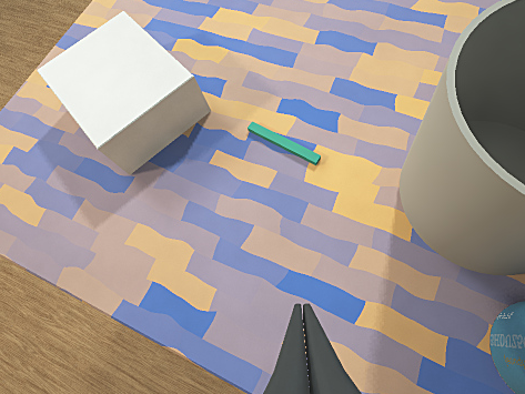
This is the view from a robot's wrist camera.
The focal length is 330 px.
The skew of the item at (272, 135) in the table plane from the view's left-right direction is 34 deg.
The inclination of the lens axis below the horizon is 66 deg.
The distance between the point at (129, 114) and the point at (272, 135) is 4.8 inches.
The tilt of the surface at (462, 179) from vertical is 2 deg.
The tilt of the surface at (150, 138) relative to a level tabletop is 90 deg.
